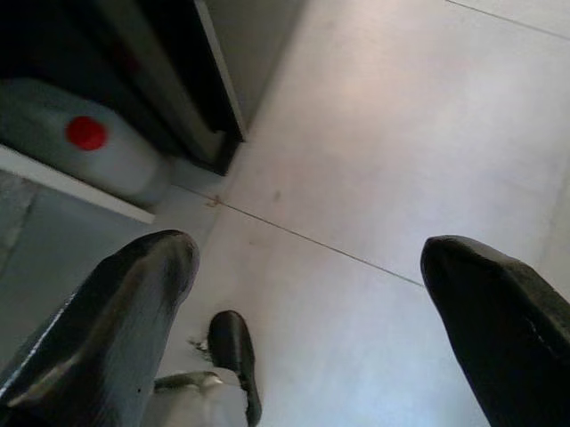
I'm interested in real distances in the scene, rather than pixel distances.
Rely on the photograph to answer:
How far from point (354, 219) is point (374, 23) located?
1.436ft

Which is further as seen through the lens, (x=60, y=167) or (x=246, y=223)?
(x=246, y=223)

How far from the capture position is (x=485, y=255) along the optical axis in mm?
77

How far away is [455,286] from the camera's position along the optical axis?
0.281ft

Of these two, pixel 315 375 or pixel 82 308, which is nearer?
pixel 82 308

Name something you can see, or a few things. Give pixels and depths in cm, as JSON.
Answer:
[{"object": "jug", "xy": [85, 141], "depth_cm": 46.4}]

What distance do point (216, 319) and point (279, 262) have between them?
5.99 inches

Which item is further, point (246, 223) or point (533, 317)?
point (246, 223)

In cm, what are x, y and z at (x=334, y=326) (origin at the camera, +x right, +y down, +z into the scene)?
(9.0, 20.9, 65.7)

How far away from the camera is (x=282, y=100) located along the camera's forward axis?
0.743 metres

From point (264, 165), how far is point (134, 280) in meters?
0.655

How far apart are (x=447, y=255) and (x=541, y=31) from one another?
3.132 ft

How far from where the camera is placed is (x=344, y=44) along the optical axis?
0.771 metres

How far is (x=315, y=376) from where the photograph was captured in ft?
2.110

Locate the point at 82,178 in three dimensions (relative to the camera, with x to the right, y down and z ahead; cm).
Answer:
(-27.2, -4.5, 48.3)

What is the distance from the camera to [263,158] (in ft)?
2.358

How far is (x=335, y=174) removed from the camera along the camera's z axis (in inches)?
27.95

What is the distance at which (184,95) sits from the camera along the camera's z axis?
1.407 ft
